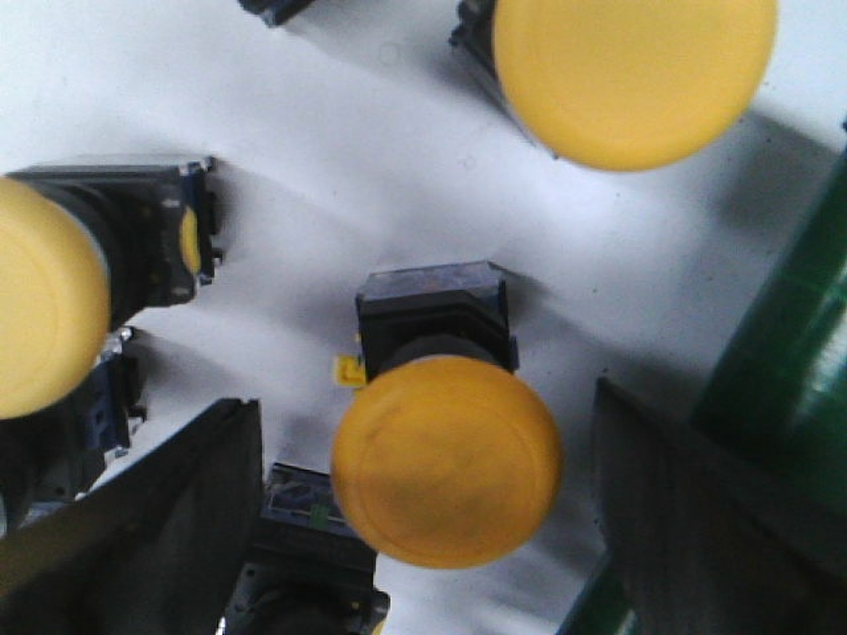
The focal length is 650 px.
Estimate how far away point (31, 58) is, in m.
0.157
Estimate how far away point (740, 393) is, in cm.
11.5
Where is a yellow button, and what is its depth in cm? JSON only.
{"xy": [447, 449], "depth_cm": 10.4}
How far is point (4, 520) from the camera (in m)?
0.123
